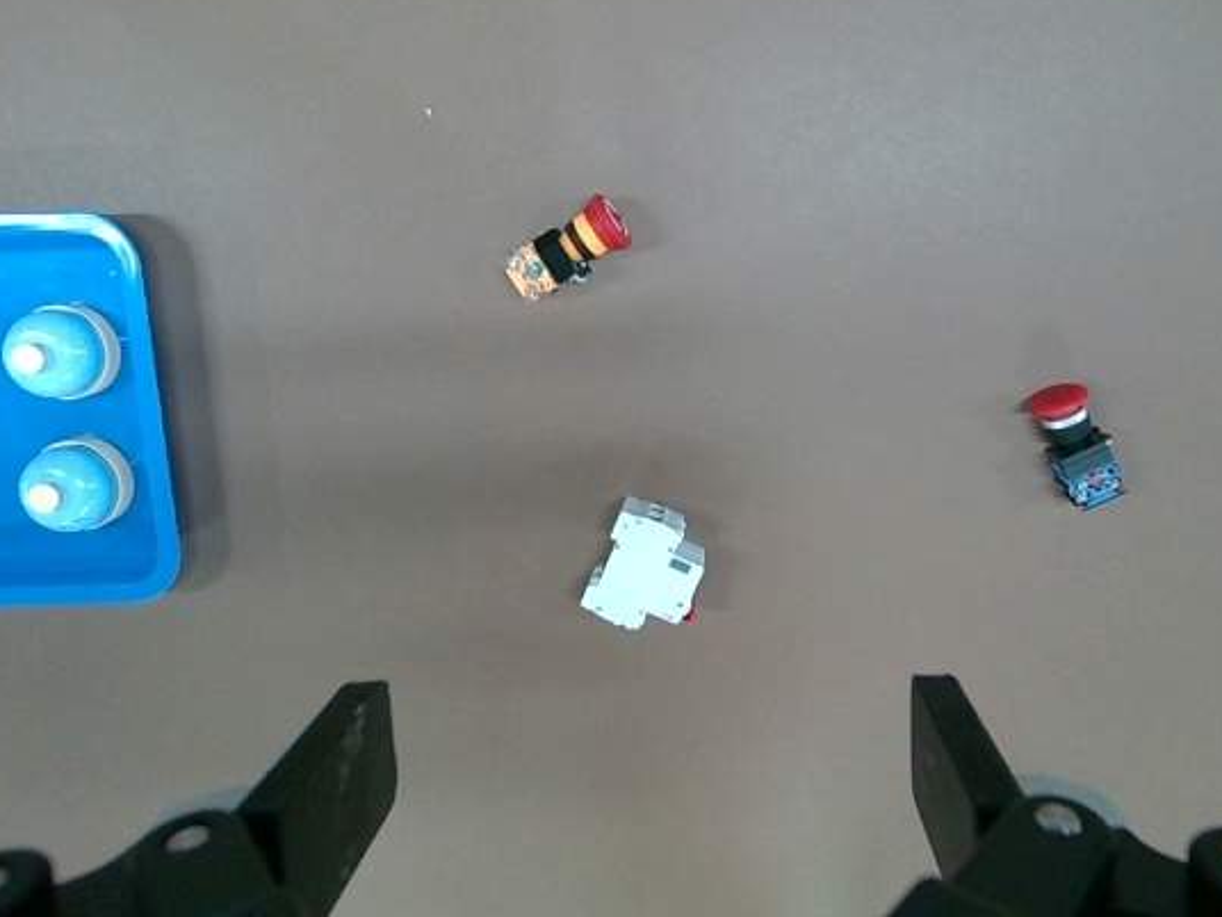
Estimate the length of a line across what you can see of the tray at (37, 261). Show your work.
Physical size ≈ 26.2 cm
Opposite edges: (77, 213), (77, 603)
Size in the image = 603 - 213 = 390 px
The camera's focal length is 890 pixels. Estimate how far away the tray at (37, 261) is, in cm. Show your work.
Distance = focal length · physical size / size in the image = 890 · 26.2 / 390 = 59.8 cm
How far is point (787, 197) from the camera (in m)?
0.57
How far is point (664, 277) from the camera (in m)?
0.58
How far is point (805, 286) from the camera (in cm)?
58.2
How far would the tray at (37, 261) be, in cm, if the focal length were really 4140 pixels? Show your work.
Distance = focal length · physical size / size in the image = 4140 · 26.2 / 390 = 278.1 cm
